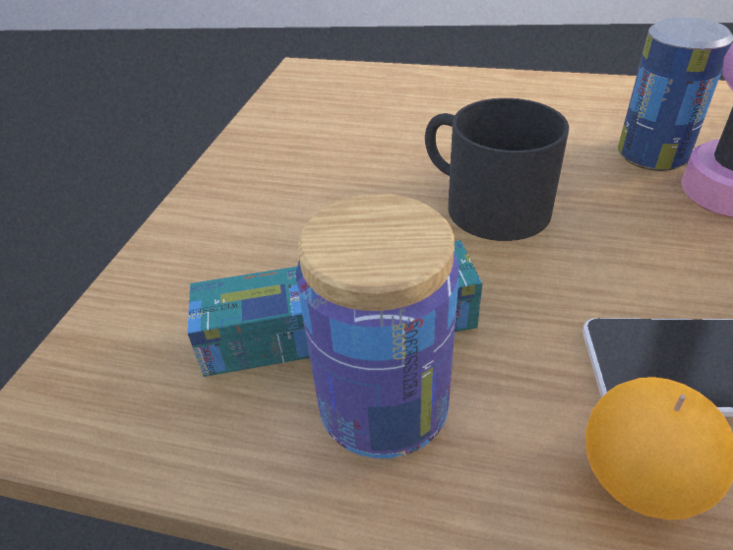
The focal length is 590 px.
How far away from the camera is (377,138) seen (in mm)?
624

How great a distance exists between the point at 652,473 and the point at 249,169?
0.450 metres

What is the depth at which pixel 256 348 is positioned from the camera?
0.386 meters

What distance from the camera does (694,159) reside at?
50.4cm

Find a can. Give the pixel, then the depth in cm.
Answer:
[673, 91], 49.8 cm

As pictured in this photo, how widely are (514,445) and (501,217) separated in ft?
0.636

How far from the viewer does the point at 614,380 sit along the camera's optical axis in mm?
366

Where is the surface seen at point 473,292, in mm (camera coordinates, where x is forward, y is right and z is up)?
(389, 71, -12)

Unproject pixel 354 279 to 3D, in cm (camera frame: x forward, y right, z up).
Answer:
(25.7, -0.5, -0.2)

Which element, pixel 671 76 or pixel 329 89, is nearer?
pixel 671 76

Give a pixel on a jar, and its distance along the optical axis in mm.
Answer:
(380, 321), 263 mm

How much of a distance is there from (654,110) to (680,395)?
0.321 m

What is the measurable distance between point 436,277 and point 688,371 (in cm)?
21.1

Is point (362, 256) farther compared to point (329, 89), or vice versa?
point (329, 89)

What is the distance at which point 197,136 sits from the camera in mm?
2504

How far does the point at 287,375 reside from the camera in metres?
0.392

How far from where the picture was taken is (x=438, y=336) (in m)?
0.284

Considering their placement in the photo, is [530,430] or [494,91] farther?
[494,91]

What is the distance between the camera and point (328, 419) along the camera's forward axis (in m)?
0.338

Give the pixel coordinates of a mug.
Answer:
(502,177)
